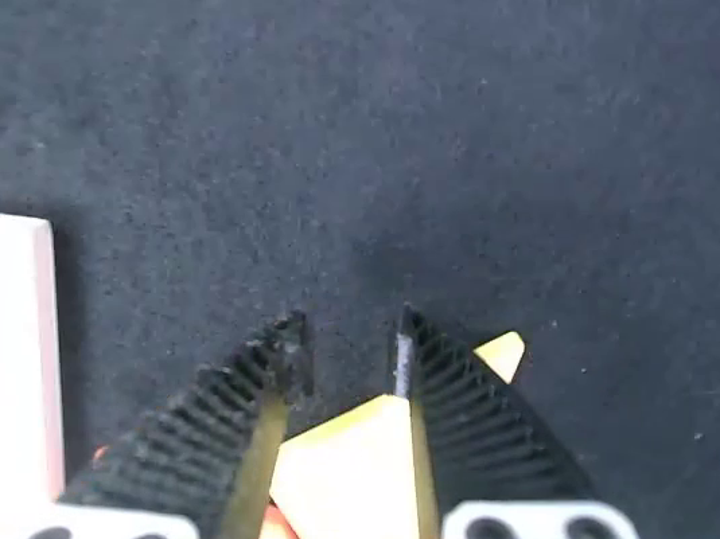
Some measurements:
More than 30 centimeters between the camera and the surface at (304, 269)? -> no
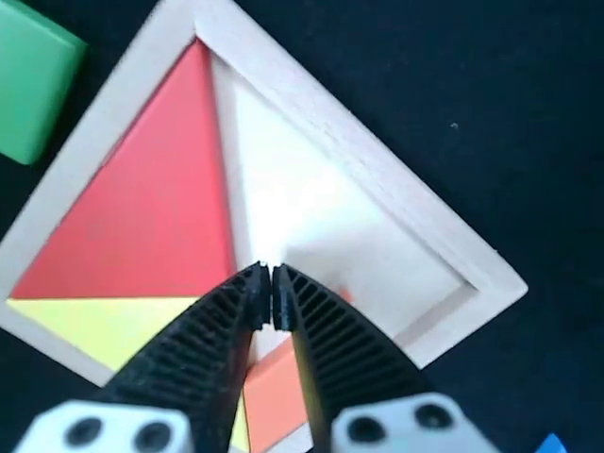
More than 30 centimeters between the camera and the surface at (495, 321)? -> no
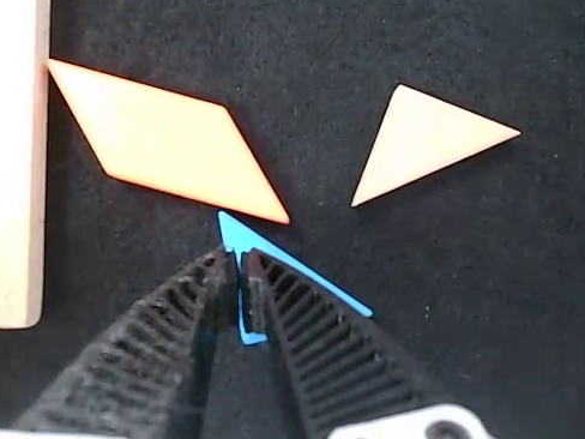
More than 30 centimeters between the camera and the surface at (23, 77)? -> no
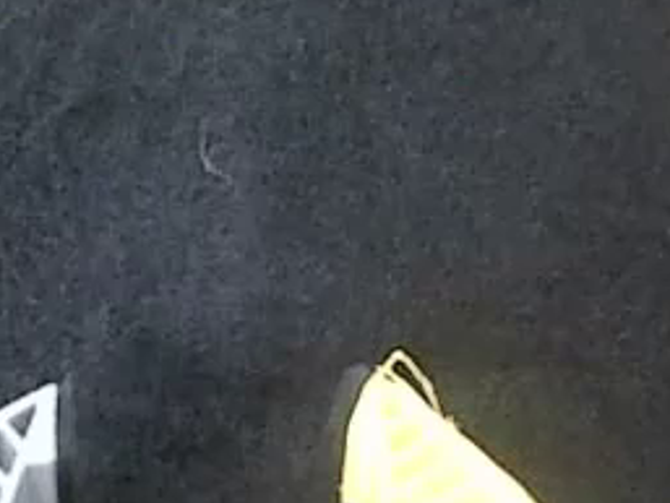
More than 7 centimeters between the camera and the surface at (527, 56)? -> yes
